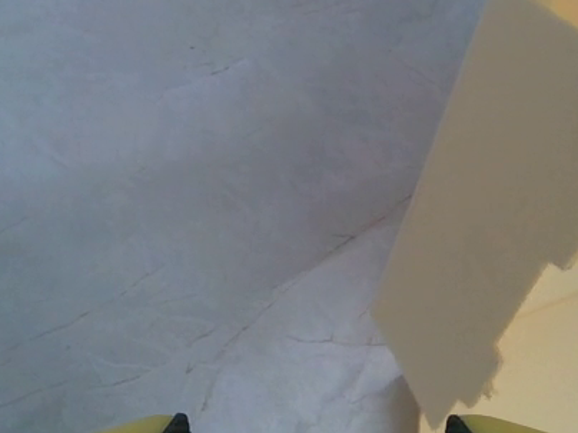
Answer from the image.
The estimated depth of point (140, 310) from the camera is 17.5 centimetres.
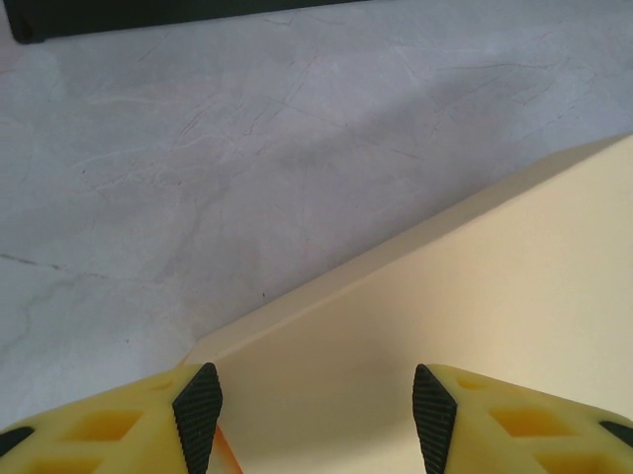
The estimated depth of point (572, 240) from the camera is 11.6 centimetres.
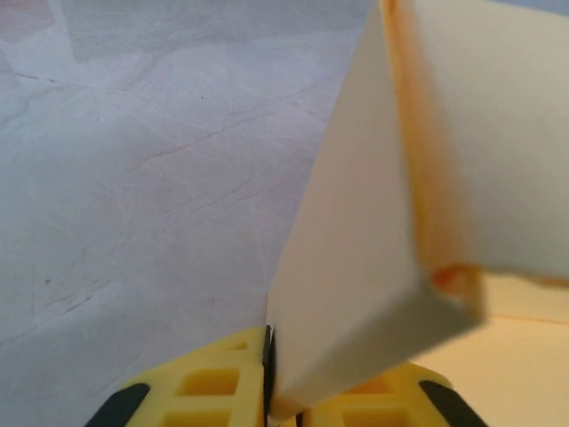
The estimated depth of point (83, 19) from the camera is 18.6 centimetres.
